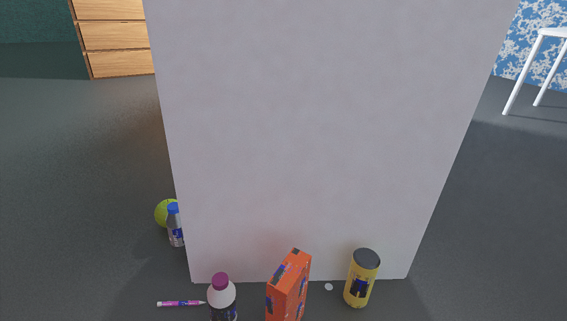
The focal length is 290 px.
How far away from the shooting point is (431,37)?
40.6cm

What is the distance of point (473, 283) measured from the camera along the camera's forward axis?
68.7 cm

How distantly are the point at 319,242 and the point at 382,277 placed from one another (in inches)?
8.03

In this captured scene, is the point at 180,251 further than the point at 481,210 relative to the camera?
No

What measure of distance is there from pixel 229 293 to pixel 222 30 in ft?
1.449

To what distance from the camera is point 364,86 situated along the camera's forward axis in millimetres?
438

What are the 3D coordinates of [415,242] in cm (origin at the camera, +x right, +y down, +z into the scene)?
(28.4, 17.6, 62.4)

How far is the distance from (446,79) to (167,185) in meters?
0.835

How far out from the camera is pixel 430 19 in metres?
0.395

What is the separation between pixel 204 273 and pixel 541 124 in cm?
191.6

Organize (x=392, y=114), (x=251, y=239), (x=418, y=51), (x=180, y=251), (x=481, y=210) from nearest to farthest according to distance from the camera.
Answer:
(x=418, y=51) → (x=392, y=114) → (x=251, y=239) → (x=180, y=251) → (x=481, y=210)

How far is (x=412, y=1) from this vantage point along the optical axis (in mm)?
381

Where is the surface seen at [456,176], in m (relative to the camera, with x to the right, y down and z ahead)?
(0.650, 0.059, 1.090)

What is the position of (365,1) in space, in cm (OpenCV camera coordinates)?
(10.7, -20.7, 37.8)

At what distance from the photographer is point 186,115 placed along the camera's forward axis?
1.456 feet

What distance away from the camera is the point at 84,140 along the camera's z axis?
1.183m

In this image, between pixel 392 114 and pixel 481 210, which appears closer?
pixel 392 114

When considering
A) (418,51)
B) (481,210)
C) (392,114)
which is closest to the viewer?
(418,51)

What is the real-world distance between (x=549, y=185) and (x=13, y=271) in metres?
1.648

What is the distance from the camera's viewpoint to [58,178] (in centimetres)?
95.5

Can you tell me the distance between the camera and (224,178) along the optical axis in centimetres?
50.8

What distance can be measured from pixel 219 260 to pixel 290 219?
0.184 meters

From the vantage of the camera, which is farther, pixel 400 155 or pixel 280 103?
pixel 400 155
